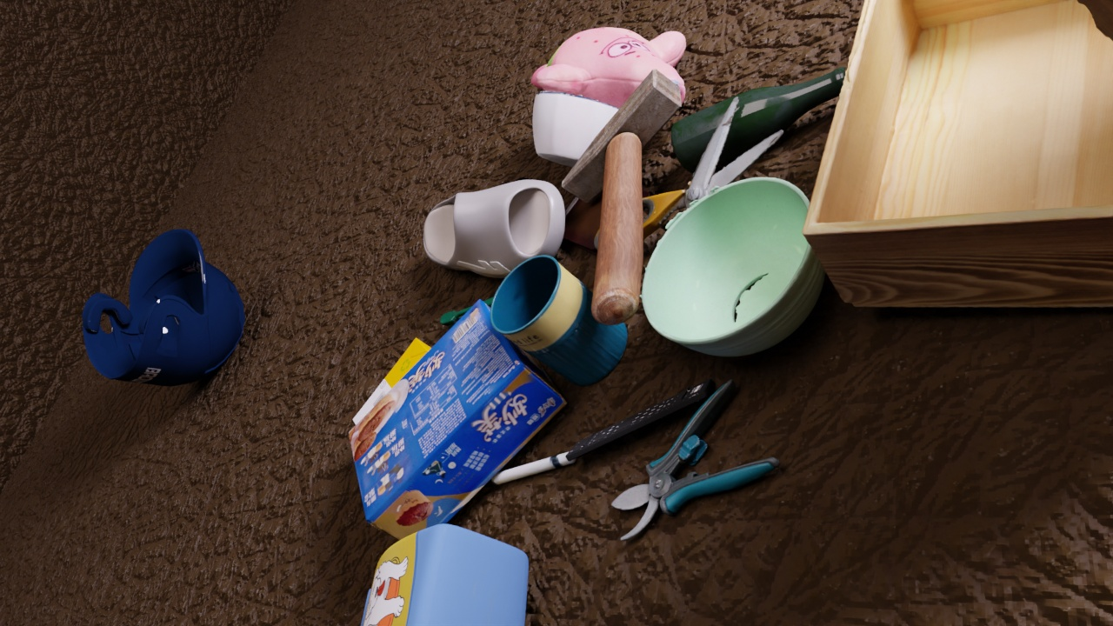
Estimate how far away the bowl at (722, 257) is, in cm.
63.0
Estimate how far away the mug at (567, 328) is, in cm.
74.9
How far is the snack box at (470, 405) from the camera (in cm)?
79.1
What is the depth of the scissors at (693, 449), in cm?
60.2
